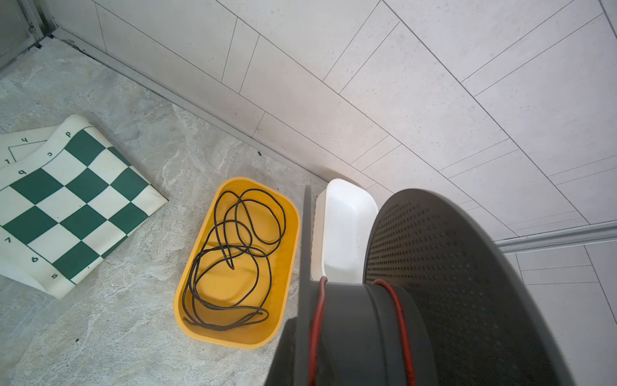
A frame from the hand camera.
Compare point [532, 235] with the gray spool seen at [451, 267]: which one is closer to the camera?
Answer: gray spool seen at [451, 267]
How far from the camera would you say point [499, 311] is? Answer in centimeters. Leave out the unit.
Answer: 6.7
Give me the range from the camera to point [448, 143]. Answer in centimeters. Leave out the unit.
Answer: 43.4
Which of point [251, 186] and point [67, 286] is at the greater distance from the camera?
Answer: point [251, 186]
